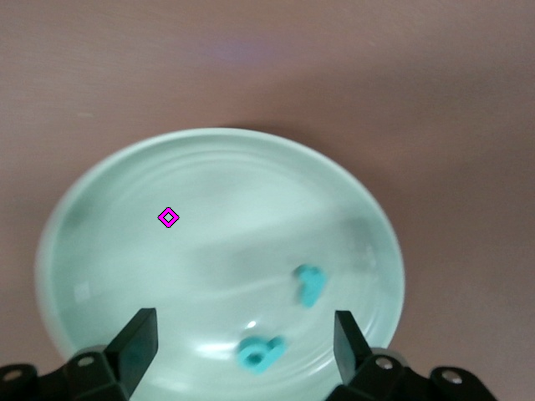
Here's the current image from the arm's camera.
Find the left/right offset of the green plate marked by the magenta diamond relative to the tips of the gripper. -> 0.046m to the left, approximately.
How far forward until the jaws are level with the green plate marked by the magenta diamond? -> Around 0.025m forward.
